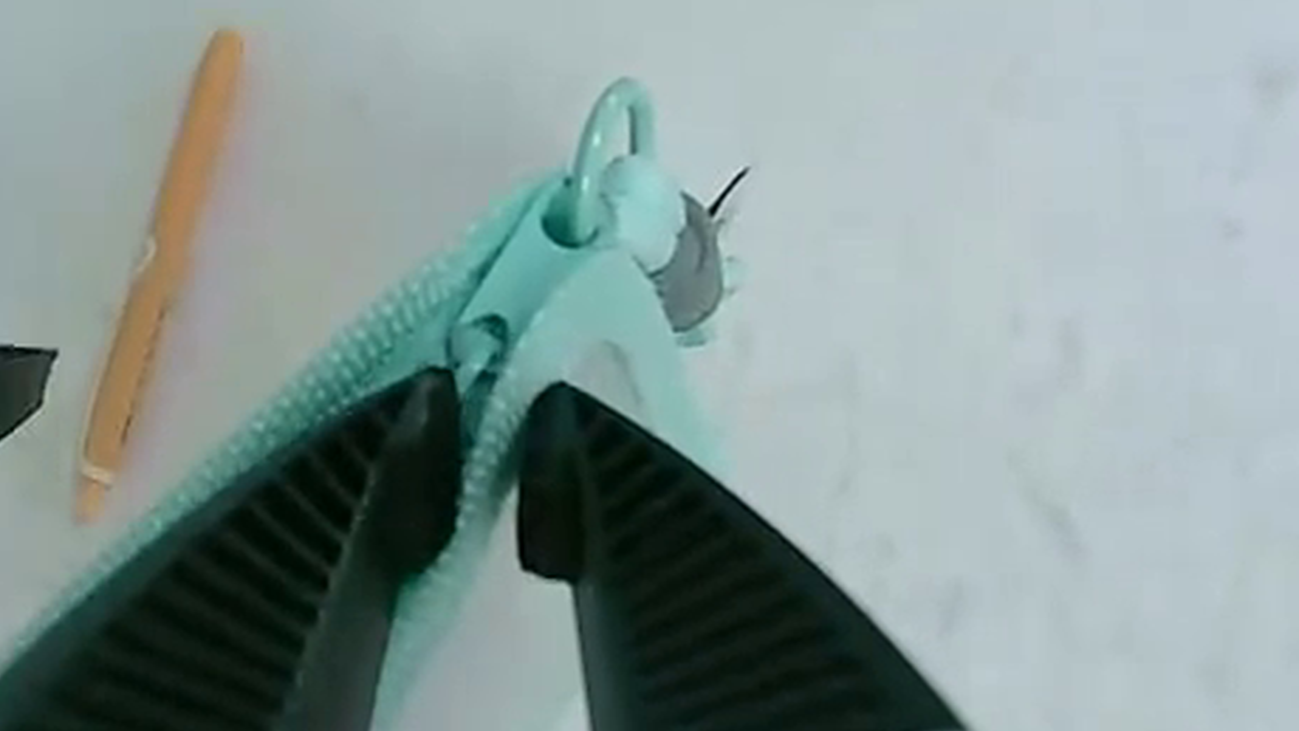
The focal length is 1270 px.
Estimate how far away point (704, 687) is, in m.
0.089
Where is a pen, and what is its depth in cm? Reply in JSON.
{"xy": [159, 275], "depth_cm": 33.9}
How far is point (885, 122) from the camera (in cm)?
31.8
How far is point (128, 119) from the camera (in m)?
0.353
